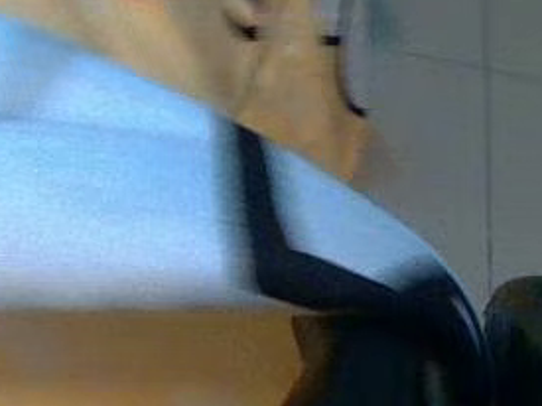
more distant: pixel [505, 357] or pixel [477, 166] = Pixel [477, 166]
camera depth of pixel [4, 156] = 7.8 centimeters
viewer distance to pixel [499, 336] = 9.0 centimeters
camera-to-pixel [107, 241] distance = 7.3 centimeters
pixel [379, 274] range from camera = 7.6 centimeters
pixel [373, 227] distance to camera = 8.1 centimeters
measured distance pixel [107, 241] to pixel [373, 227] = 2.6 centimeters
